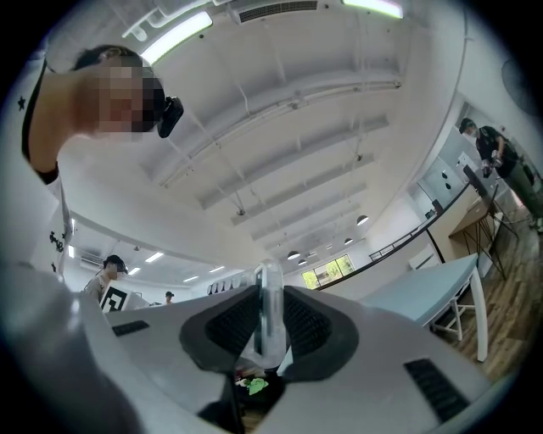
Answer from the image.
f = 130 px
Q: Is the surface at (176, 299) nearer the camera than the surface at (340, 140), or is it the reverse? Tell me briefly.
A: The surface at (340, 140), it seems.
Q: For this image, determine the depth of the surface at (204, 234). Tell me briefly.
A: 2.95 m from the camera.
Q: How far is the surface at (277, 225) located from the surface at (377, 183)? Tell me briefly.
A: ~4.34 m
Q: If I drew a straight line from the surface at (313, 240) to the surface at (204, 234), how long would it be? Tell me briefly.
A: About 5.82 m.
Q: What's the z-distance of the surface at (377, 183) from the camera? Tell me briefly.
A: Maybe 3.95 m.
